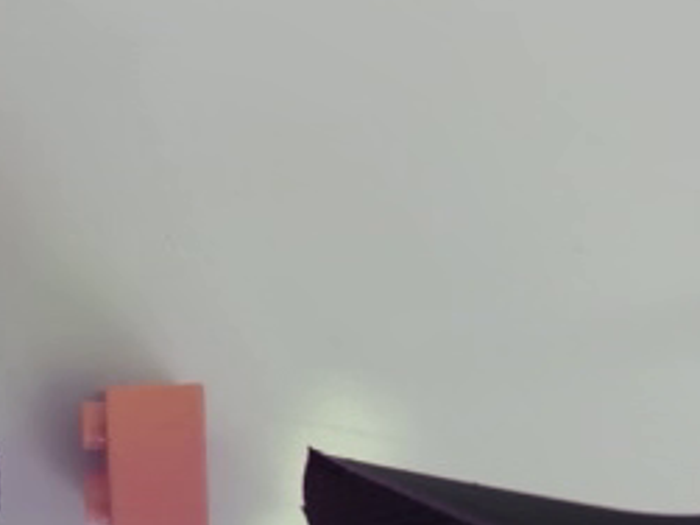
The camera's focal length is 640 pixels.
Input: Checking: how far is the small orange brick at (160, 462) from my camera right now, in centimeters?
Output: 11.0 cm
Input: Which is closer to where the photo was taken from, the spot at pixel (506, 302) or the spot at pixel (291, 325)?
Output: the spot at pixel (291, 325)
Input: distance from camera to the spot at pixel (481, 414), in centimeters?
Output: 17.7 cm
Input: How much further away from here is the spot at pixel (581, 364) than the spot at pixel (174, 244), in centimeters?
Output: 4.5 cm
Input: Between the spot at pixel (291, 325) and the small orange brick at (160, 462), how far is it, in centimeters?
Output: 5.7 cm
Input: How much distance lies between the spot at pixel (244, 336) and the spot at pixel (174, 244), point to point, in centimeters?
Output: 2.8 cm
